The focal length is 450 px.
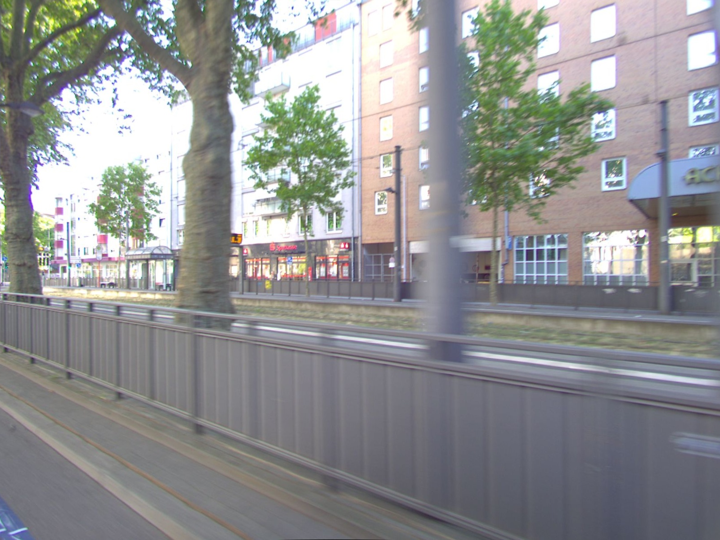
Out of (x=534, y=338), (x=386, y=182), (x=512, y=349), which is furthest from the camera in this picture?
(x=386, y=182)

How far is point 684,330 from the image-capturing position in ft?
35.9

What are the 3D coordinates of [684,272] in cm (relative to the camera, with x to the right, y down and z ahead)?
(1651, 9, 2381)

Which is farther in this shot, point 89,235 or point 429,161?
point 89,235

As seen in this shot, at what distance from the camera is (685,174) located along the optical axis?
56.9 ft

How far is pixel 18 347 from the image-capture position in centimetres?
637

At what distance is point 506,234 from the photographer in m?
28.7

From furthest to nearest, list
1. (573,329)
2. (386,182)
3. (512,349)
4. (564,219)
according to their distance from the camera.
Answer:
(386,182) → (564,219) → (573,329) → (512,349)

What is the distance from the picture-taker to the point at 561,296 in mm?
15722

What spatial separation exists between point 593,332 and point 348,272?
25769mm

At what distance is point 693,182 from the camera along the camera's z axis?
56.4 ft

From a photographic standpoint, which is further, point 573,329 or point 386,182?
point 386,182

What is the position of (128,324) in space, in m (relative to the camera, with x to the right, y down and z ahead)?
(-5.64, 1.28, 10.64)

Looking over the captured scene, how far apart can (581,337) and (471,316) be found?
143 inches

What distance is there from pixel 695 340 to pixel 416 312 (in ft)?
24.6

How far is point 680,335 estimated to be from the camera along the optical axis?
10973 millimetres

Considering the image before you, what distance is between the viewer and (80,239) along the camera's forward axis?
69.3m

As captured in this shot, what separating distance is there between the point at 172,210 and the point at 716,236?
50.2m

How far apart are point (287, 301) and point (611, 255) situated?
18.5 m

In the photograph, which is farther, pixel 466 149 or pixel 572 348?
pixel 572 348

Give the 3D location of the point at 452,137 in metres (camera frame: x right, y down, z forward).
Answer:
(0.46, -0.66, 2.30)

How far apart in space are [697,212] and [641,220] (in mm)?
2328

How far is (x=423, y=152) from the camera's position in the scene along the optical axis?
238cm
